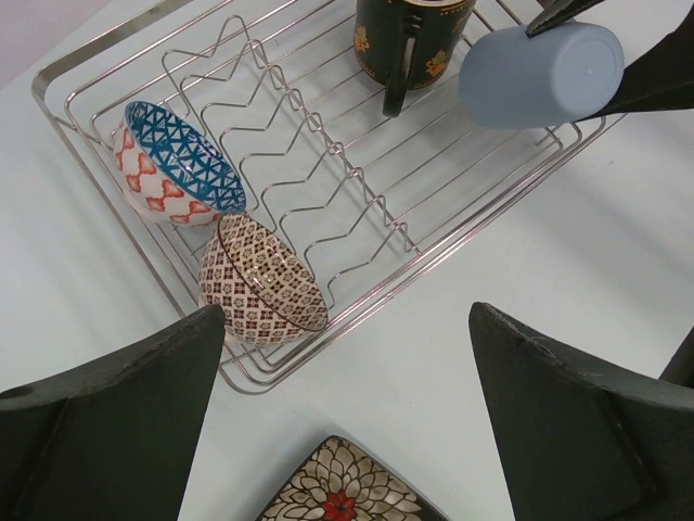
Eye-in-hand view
Pushing the light-blue cup rightward: does that bring it nearer the image centre?
No.
If I flick the light-blue cup sideways toward whichever left-or-right border of the image is farthest, does it go left or right?
Left.
